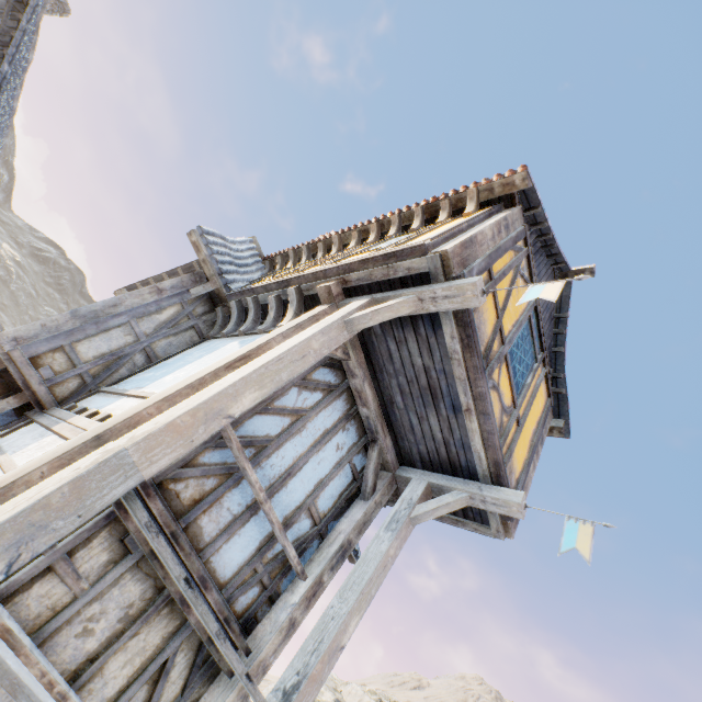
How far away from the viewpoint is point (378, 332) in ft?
15.0

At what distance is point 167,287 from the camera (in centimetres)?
601

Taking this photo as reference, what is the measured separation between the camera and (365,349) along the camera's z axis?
485 cm

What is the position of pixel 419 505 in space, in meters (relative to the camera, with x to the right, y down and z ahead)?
(0.91, 2.05, 4.67)

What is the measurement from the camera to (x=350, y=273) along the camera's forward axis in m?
4.45

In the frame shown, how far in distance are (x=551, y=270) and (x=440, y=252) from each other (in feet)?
17.9

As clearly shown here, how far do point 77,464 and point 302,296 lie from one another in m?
3.37

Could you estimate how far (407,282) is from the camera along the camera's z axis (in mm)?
4008

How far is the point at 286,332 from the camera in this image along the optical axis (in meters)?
3.88

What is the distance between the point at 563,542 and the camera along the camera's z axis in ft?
12.2

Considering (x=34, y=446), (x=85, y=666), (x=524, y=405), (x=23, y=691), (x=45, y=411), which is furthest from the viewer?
(x=524, y=405)

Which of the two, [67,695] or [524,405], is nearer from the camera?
[67,695]

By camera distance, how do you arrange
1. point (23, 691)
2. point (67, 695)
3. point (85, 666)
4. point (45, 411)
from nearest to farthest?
point (23, 691) → point (67, 695) → point (85, 666) → point (45, 411)

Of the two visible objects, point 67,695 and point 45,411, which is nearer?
point 67,695

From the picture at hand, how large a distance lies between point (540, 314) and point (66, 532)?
6717mm

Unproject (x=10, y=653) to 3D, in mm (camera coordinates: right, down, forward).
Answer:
(-1798, 1595, 1853)

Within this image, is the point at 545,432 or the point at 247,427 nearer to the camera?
the point at 247,427

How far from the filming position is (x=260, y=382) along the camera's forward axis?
9.48ft

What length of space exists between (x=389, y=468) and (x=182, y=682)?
10.7 feet

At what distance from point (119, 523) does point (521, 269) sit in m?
6.01

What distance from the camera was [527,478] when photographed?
5434mm

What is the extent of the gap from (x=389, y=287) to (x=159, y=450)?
9.55 ft

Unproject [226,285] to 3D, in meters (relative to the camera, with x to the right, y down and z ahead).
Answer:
(-2.23, -1.17, 6.27)
